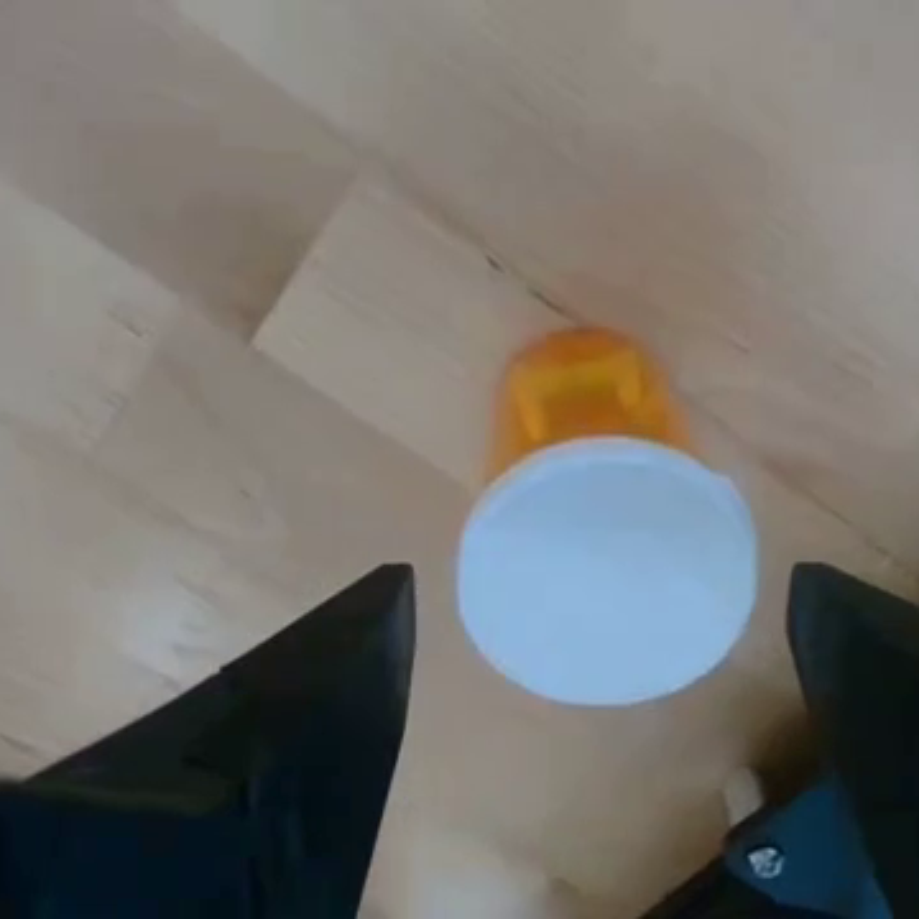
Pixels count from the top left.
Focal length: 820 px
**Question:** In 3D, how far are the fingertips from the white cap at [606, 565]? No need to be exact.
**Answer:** Around 0.01 m to the white cap at [606, 565].

